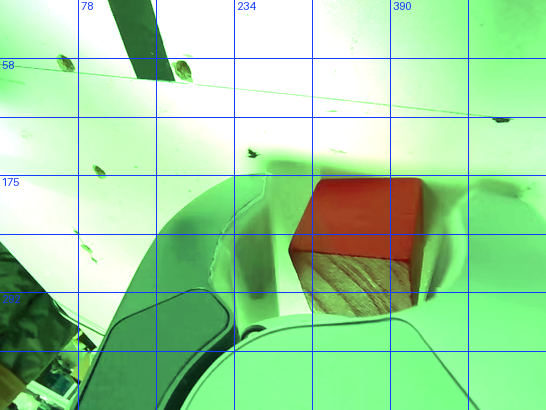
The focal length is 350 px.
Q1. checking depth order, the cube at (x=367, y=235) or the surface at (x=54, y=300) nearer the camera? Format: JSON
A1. {"estimate": "cube at (x=367, y=235)"}

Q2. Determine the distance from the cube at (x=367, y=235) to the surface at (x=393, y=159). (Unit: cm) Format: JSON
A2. {"estimate_cm": 3.3}

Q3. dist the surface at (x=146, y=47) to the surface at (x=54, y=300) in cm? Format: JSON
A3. {"estimate_cm": 45.1}

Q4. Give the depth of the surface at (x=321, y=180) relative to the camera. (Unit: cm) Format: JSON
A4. {"estimate_cm": 14.5}

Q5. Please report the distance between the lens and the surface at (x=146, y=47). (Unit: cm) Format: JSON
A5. {"estimate_cm": 13.6}

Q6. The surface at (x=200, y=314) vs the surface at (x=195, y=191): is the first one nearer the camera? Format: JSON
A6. {"estimate": true}

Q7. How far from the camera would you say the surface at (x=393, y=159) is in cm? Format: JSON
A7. {"estimate_cm": 12.7}

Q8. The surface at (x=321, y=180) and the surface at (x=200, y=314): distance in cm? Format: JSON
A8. {"estimate_cm": 8.9}

